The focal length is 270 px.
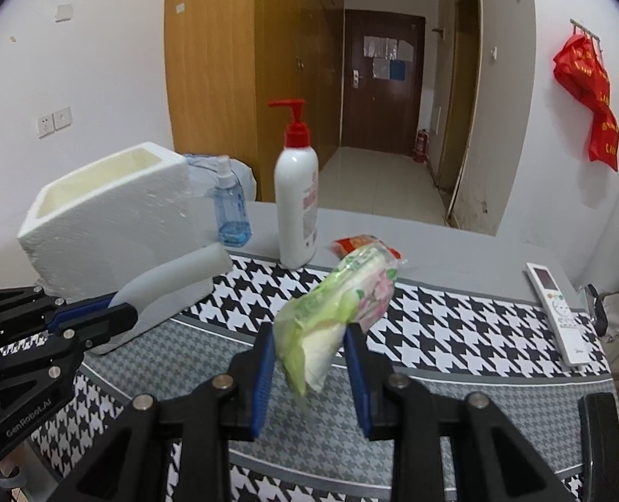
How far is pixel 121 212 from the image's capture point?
18.7 centimetres

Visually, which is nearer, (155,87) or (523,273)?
(523,273)

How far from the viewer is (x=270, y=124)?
1.419 meters

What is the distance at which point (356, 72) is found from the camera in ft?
9.795

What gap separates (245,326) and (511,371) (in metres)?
0.288

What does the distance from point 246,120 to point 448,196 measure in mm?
1963

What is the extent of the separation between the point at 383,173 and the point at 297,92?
4.770ft

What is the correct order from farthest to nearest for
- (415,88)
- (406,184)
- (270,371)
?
(415,88)
(406,184)
(270,371)

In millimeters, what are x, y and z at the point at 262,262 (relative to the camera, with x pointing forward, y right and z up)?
(352, -62, -15)

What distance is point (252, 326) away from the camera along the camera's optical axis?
0.878 ft

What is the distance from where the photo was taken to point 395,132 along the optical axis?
10.925 ft

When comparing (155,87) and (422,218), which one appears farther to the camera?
(422,218)

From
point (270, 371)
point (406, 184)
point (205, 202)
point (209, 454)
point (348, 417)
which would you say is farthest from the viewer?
point (406, 184)

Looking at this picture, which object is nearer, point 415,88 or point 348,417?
point 348,417

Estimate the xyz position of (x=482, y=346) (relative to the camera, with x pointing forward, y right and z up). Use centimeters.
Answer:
(23.6, 18.6, -10.1)

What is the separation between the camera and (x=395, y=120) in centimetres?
322.7

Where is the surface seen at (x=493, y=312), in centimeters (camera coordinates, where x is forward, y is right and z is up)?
(27.2, 22.6, -7.4)

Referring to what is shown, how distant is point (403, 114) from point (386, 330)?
365.5cm

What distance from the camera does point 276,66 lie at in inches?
50.82

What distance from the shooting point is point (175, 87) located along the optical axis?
1214 millimetres

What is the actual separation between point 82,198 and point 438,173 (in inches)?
114.10

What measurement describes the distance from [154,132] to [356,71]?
2.832 meters

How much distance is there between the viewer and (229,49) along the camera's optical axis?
1.040 m
